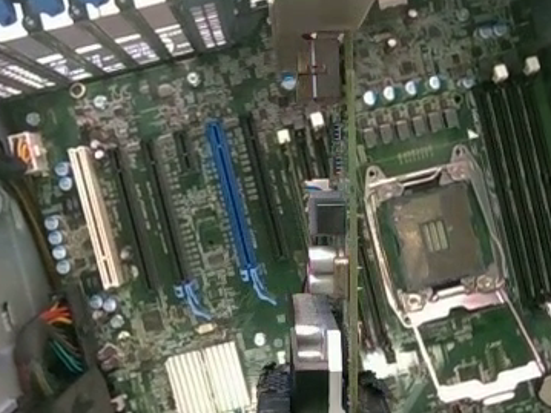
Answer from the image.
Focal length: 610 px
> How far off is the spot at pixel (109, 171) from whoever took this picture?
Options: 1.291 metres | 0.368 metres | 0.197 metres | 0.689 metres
0.368 metres
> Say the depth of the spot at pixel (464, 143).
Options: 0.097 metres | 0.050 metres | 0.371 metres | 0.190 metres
0.371 metres
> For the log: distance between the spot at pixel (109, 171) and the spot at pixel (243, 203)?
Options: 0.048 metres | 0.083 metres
0.083 metres
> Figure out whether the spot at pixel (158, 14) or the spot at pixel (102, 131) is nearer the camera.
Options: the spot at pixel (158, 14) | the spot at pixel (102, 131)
the spot at pixel (158, 14)
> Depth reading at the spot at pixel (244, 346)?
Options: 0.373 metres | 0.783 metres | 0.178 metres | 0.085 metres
0.373 metres
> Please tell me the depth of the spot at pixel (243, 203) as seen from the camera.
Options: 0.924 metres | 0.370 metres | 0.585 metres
0.370 metres
